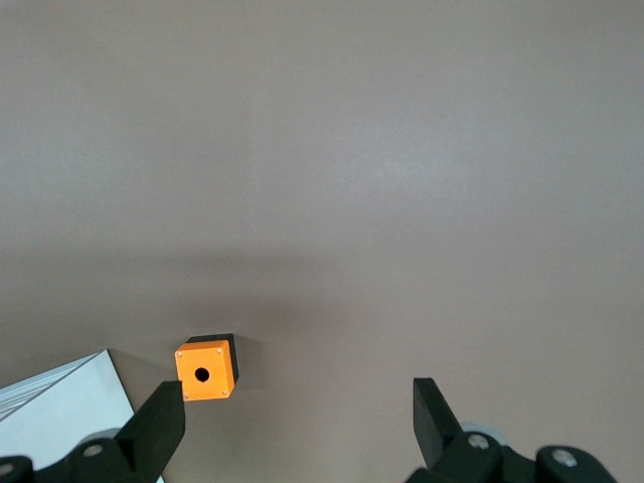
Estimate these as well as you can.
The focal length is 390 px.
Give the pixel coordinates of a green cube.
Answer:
Not in the image.
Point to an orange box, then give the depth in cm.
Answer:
(204, 369), 57.6 centimeters
